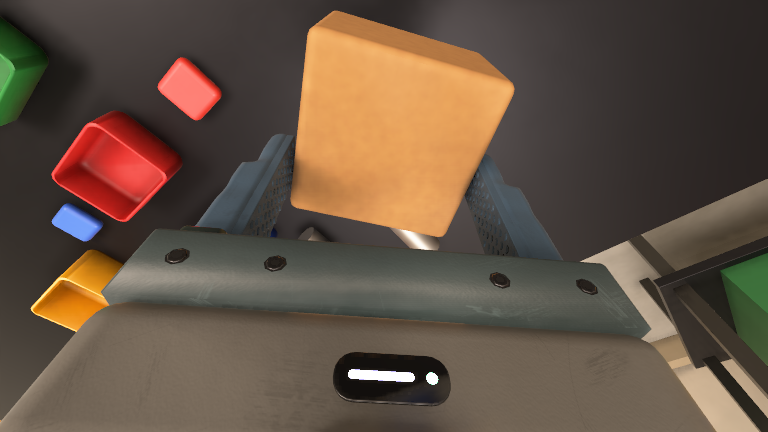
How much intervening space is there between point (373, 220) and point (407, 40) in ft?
0.27

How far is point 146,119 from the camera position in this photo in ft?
0.98

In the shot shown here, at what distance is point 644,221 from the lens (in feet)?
1.20

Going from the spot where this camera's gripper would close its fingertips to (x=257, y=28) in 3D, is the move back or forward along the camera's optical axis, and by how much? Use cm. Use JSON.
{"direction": "forward", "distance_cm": 9.3}

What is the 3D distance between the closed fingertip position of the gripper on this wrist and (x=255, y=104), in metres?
0.19

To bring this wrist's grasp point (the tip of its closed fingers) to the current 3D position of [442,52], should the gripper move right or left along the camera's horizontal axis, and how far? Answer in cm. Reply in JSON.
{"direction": "right", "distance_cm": 2.5}

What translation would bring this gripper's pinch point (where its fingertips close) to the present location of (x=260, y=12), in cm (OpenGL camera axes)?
(-9.3, 12.8, -8.6)

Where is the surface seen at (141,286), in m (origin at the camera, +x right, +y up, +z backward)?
(-0.047, -0.014, -0.063)

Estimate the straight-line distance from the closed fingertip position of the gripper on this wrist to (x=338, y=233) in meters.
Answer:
0.23

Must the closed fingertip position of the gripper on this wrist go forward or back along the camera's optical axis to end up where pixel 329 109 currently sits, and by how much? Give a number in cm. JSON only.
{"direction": "back", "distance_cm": 3.5}

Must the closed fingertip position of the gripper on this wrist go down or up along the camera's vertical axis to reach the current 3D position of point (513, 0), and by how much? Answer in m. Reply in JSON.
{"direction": "up", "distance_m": 0.134}

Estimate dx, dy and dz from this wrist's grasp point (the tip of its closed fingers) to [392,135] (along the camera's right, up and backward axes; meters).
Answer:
(0.004, 0.006, 0.028)

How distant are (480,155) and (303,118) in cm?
7.5

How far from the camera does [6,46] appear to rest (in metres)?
0.24

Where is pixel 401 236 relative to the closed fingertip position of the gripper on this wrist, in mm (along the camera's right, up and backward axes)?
(19, -48, -184)

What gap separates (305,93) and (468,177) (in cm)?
7.7

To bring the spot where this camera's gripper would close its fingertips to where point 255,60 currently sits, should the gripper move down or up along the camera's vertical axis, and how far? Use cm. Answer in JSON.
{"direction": "up", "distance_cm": 10.2}

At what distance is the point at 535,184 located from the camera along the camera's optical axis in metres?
0.34

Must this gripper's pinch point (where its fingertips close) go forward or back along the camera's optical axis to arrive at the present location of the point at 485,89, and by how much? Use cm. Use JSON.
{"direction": "back", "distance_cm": 3.9}

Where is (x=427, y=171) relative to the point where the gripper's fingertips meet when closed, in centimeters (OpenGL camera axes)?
(2.0, -0.7, 1.8)
